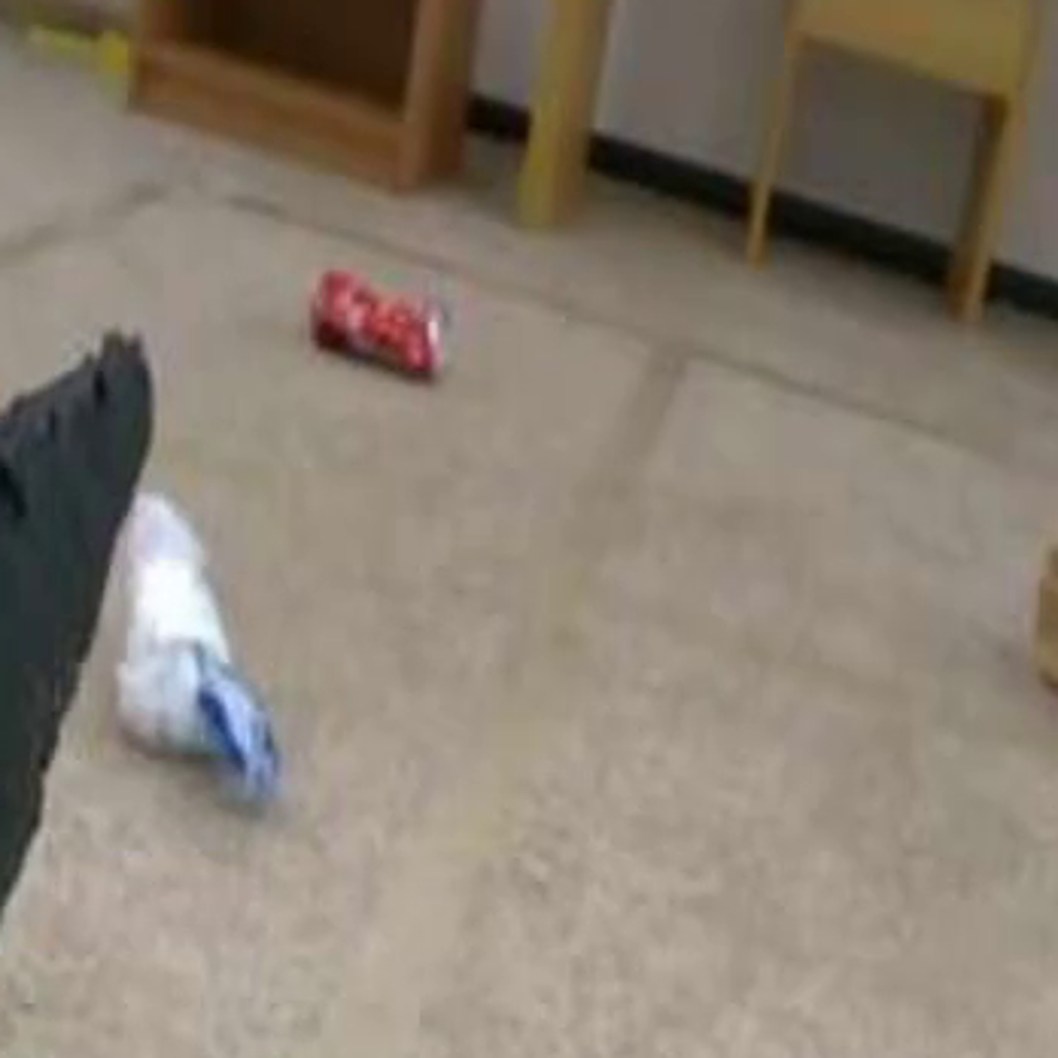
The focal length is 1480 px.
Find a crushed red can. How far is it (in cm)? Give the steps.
Position in the image: (369, 323)
Endpoints: (314, 303), (444, 346)
Size in pixels = sqrt((444 - 314)^2 + (346 - 303)^2) = 137 px
Physical size ≈ 12.5 cm
Distance = focal length * physical size / size in pixels = 1480 * 12.5 / 137 = 135.0 cm
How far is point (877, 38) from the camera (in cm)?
207.6
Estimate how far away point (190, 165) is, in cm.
181.4
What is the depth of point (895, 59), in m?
2.077
